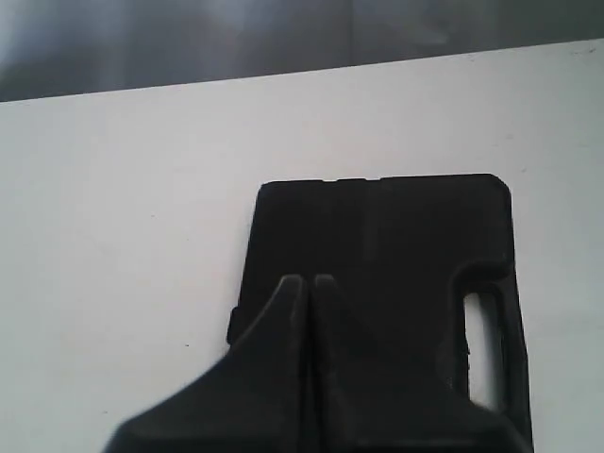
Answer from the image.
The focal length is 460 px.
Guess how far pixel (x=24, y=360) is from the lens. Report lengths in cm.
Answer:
45.8 centimeters
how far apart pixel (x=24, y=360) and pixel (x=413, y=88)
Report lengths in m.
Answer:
0.485 meters
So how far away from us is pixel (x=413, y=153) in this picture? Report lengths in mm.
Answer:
470 millimeters
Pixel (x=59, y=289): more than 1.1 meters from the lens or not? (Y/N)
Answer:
N
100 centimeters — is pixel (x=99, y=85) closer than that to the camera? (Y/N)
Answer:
Y
